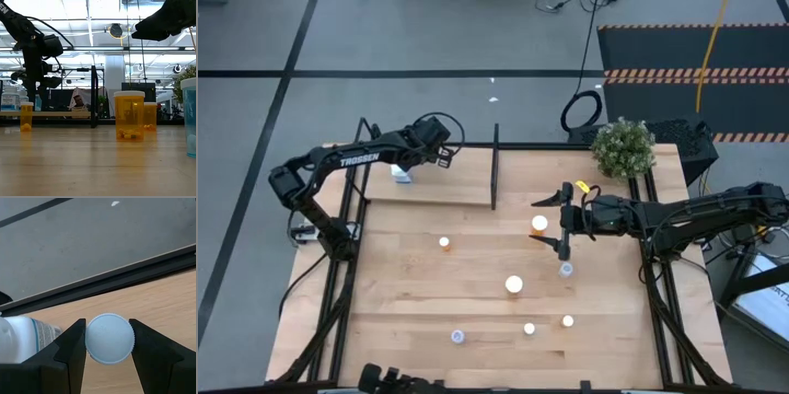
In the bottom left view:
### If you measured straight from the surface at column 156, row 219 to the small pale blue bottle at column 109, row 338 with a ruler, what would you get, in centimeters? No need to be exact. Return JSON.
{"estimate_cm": 125}

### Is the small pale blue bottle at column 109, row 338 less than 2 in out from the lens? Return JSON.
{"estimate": false}

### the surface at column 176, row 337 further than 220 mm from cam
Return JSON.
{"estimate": false}

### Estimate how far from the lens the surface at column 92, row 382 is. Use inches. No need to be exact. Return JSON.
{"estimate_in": 6}

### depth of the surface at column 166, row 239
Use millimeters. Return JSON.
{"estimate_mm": 1116}

